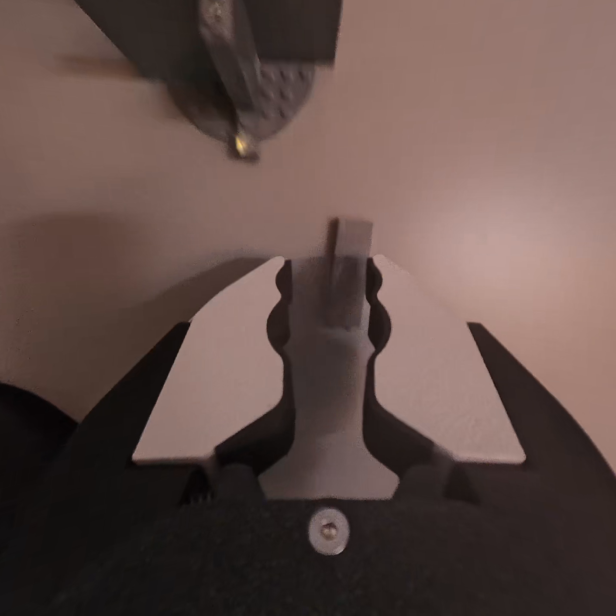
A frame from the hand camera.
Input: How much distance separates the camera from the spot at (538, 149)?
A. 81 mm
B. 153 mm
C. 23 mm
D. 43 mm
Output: B
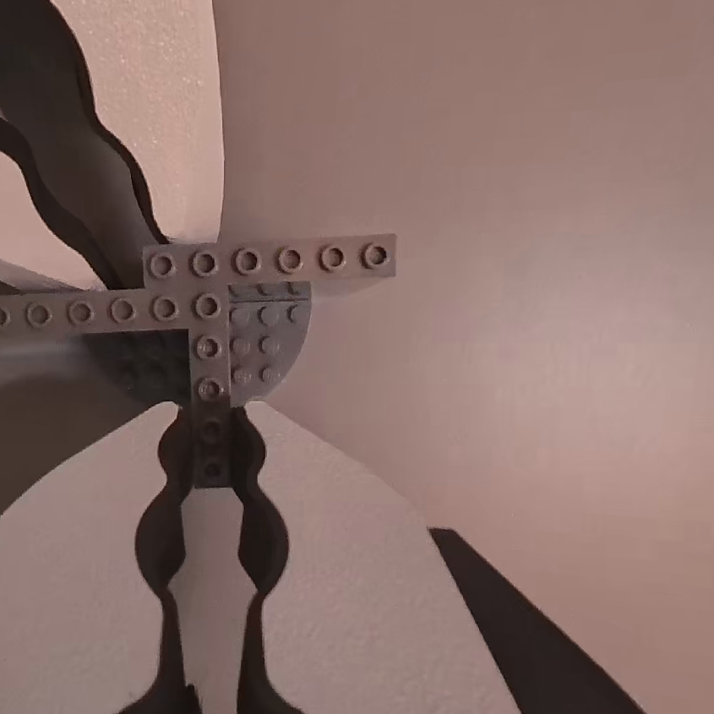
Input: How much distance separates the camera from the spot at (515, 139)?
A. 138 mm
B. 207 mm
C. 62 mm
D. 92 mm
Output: B
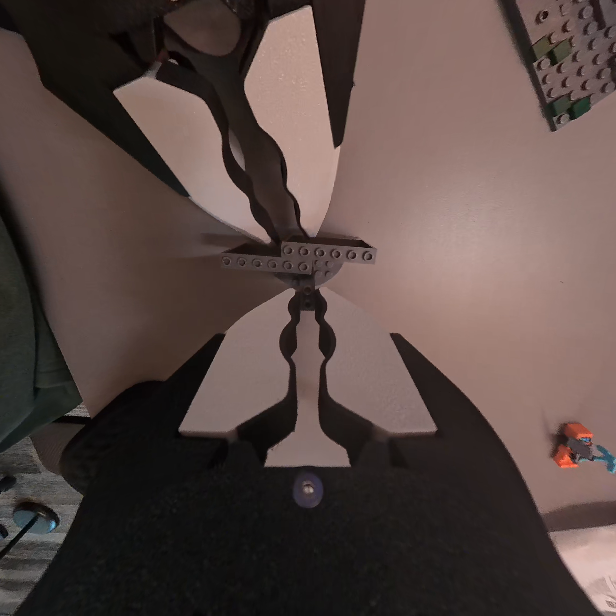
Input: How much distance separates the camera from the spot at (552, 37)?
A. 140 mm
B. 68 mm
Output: A
